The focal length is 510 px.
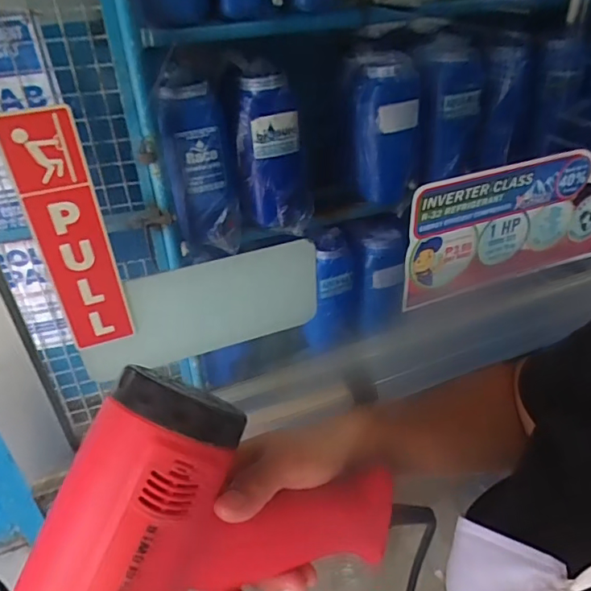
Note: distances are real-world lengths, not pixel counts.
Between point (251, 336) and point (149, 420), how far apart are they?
27.5 cm

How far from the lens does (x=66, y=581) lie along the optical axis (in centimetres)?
22.3

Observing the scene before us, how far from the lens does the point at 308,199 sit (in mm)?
1584

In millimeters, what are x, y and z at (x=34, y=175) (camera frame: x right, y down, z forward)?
(-182, -84, 355)

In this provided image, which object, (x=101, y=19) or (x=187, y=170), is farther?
(x=187, y=170)

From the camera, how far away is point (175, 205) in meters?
1.29

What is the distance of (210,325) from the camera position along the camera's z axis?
1.578ft

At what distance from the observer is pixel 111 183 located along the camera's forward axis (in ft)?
3.99

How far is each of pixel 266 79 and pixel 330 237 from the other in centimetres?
48.3

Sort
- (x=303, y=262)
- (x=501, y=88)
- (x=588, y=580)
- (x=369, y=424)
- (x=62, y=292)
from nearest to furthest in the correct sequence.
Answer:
(x=588, y=580), (x=369, y=424), (x=62, y=292), (x=303, y=262), (x=501, y=88)

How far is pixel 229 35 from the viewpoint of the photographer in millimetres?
1211

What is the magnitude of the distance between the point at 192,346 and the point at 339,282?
1230 mm

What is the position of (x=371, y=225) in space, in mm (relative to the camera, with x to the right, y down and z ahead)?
(231, -214, 1545)

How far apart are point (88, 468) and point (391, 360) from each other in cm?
43.9

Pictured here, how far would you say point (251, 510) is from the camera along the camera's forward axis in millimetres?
264

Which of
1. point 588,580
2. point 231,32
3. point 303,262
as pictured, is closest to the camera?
point 588,580

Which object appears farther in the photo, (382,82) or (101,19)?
(382,82)

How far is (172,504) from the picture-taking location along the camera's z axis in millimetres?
232

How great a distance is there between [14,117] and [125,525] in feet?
0.87

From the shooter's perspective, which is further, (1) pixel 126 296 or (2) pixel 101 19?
(2) pixel 101 19

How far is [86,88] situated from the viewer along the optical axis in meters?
1.12

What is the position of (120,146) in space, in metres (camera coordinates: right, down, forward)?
(-0.406, -0.346, 1.181)
